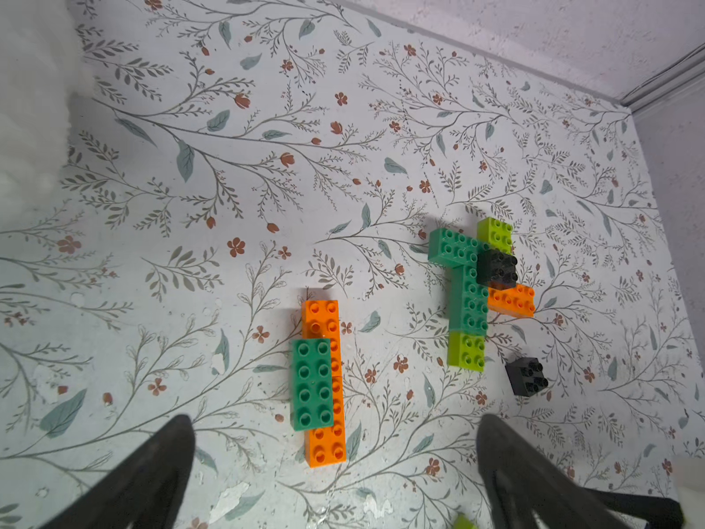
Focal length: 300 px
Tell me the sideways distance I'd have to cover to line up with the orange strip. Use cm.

left 1.1cm

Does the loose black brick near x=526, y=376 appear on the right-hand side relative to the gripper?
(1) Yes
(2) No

(1)

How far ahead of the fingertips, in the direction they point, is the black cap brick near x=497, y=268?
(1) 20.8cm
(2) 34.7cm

(1)

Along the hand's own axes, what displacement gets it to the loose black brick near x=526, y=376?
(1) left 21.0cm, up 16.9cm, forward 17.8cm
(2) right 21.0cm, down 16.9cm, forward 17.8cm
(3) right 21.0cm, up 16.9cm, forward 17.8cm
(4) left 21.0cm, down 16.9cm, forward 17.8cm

(2)

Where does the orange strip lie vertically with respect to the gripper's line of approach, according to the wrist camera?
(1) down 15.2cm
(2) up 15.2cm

(1)

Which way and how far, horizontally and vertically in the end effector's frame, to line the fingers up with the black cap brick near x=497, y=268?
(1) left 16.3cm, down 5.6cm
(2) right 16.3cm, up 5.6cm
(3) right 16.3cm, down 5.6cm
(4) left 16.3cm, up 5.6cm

(3)

